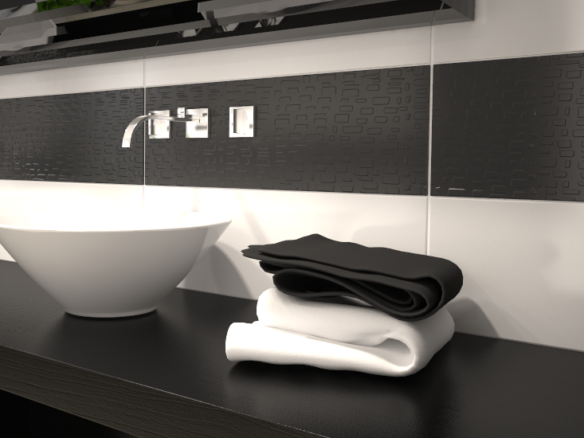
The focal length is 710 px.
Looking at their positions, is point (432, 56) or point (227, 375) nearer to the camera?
point (227, 375)

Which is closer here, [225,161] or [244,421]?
[244,421]

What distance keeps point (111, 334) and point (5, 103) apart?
1.28 meters

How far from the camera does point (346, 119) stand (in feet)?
5.30

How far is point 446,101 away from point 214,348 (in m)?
0.69

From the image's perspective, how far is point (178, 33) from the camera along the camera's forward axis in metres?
1.71

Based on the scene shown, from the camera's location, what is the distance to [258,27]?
159cm

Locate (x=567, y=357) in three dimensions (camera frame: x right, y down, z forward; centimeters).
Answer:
(50, 25, 132)

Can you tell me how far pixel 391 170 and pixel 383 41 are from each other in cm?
28

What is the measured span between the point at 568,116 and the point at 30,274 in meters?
1.14

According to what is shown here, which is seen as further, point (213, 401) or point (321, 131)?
point (321, 131)

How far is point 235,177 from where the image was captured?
1.80 metres

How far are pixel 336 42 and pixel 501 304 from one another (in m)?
0.68

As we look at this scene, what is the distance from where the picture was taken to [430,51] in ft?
4.91

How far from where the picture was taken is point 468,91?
1.45m

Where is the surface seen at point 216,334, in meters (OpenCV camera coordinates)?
(-0.15, 0.23, 1.43)

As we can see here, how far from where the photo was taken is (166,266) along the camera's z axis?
1.48 metres

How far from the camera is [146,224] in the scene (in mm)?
1860

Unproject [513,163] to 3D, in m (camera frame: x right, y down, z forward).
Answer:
(0.43, -0.11, 1.41)

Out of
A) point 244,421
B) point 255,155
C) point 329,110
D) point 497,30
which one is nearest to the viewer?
point 244,421

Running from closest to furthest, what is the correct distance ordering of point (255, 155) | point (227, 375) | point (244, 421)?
point (244, 421) → point (227, 375) → point (255, 155)

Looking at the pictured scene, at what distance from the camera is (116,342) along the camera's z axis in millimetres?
1346

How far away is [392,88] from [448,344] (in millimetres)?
554
